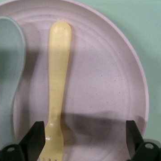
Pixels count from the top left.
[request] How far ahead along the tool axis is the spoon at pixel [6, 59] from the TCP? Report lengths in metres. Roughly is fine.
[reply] 0.01
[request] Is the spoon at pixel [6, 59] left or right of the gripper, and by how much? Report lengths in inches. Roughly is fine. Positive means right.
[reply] -3
